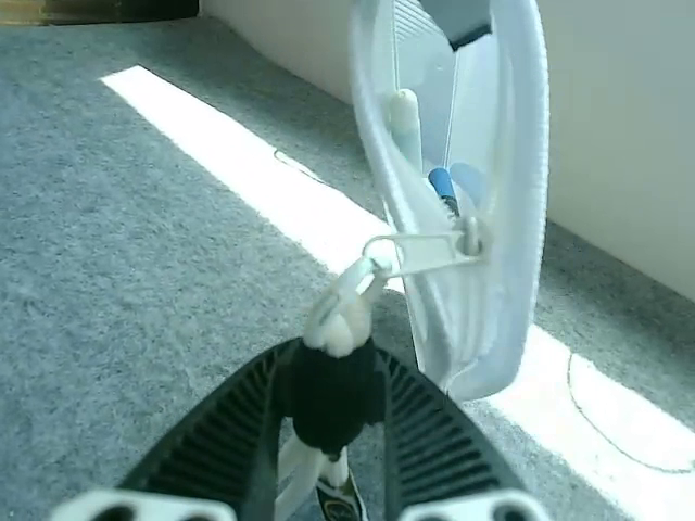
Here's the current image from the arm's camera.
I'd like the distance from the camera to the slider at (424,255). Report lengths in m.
0.124 meters
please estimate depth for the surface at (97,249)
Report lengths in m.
0.305 meters
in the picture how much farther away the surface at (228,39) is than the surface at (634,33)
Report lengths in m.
0.257 meters
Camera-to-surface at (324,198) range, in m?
0.406 meters
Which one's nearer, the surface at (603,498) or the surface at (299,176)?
The surface at (603,498)
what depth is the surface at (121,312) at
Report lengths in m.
0.273 meters
